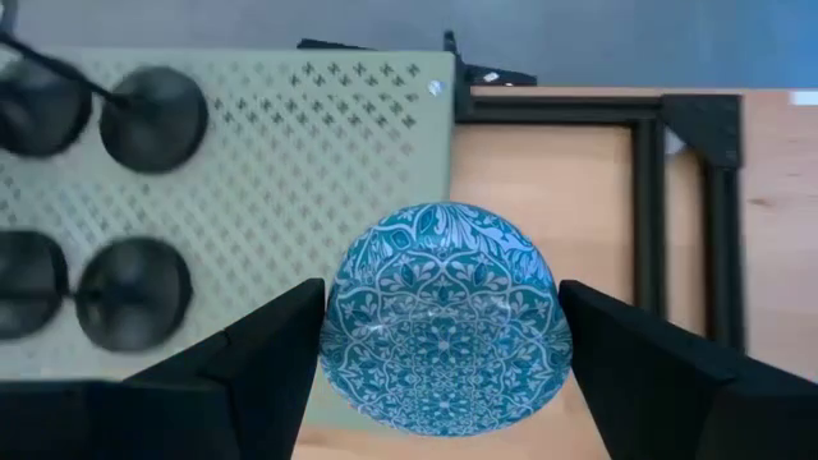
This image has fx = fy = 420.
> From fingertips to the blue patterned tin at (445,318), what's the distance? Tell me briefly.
0.7in away.
